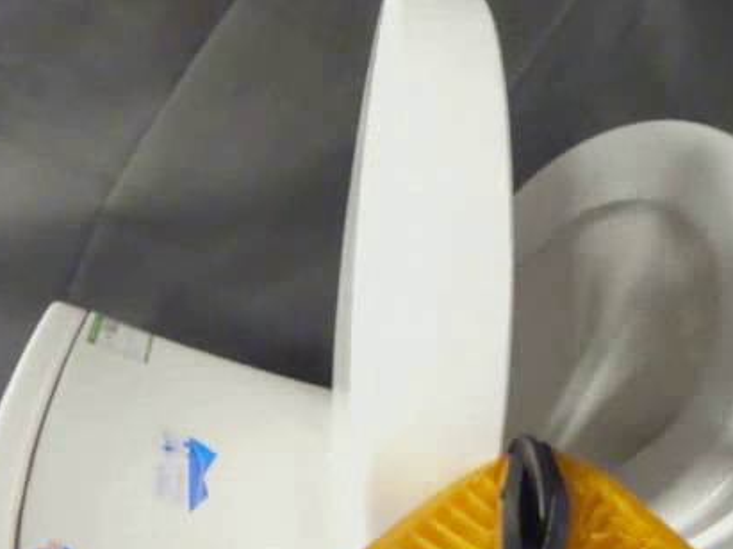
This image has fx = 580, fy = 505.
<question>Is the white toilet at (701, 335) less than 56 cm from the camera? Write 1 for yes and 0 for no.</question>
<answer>1</answer>
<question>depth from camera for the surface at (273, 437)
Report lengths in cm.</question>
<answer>~51.4 cm</answer>
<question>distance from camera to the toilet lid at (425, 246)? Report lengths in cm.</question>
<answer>~13.7 cm</answer>
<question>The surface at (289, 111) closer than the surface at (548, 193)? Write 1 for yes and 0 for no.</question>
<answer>0</answer>
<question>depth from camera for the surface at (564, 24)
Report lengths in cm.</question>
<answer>~65.8 cm</answer>
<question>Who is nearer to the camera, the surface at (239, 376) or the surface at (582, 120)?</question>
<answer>The surface at (239, 376)</answer>
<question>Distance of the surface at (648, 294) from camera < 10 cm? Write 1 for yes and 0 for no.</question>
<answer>0</answer>
